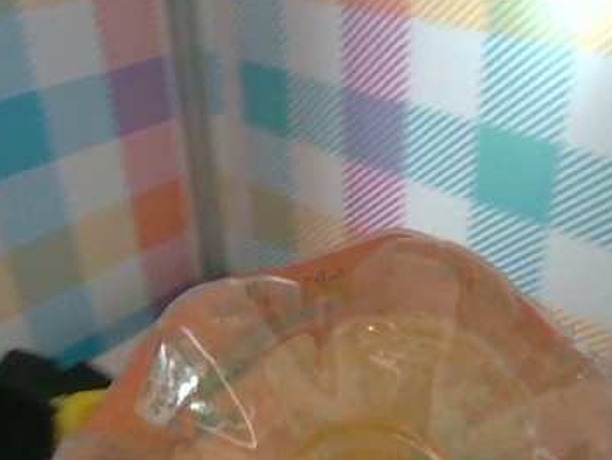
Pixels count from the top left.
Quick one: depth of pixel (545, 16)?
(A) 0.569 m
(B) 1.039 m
A
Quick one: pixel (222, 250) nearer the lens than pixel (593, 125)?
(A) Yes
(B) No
B
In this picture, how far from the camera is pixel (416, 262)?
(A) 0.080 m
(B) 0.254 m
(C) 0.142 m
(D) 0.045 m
A
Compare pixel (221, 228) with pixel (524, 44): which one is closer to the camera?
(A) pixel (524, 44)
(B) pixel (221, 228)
A
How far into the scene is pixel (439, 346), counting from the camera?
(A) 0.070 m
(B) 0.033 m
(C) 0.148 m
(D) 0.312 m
A
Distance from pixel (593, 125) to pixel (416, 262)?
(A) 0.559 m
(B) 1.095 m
A
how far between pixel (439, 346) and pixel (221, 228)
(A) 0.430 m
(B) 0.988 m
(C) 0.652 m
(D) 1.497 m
B
